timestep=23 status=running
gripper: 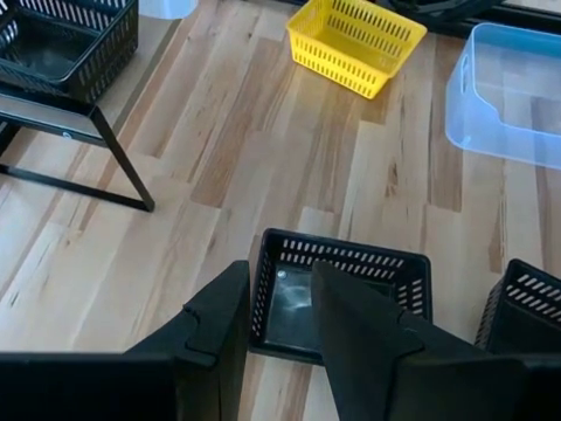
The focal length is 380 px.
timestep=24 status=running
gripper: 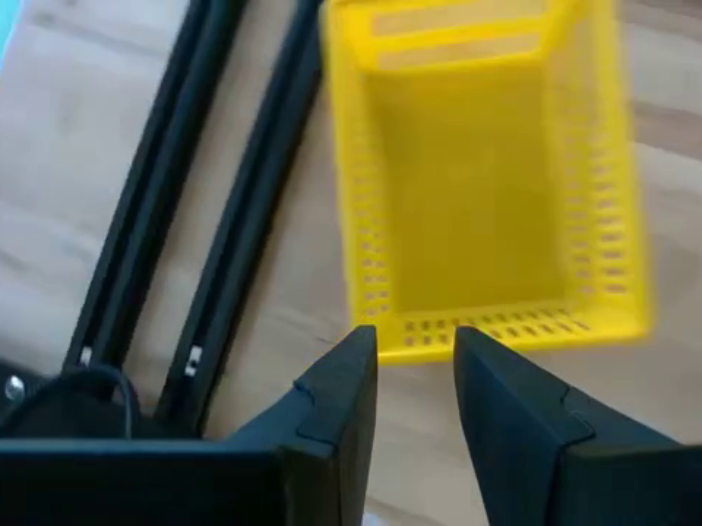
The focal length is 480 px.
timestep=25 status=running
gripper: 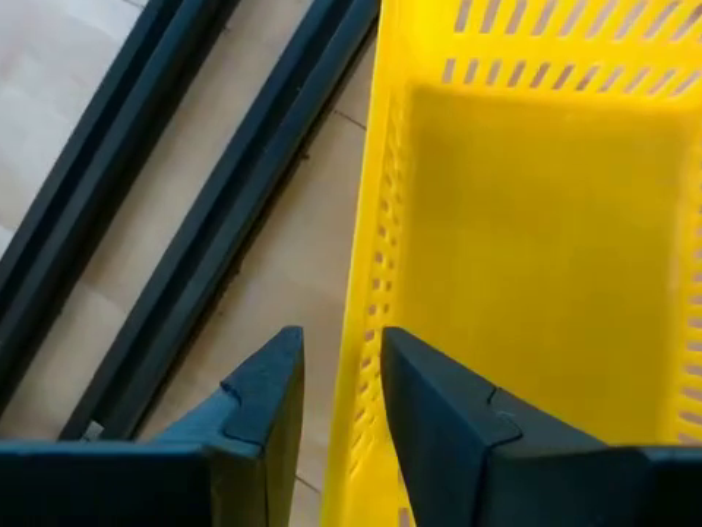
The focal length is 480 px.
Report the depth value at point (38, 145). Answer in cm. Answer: Around 18.7 cm.
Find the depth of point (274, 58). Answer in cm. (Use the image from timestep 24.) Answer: Looks like 26.1 cm.
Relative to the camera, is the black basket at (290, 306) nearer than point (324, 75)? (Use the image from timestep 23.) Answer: Yes.
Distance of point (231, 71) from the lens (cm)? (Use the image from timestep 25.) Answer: 18.2 cm, roughly.
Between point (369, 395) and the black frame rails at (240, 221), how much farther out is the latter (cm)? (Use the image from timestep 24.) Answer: Close to 16.5 cm.
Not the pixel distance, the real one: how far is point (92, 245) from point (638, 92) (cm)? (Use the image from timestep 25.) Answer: Close to 20.5 cm.
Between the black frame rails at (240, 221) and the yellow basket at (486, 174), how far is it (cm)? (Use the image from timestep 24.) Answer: They're about 12.8 cm apart.
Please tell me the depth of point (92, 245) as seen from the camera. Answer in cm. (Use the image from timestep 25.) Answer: That's 18.0 cm.
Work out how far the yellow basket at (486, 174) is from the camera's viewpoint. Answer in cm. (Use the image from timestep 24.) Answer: The depth is 23.9 cm.
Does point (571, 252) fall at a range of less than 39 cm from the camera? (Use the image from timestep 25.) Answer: Yes.
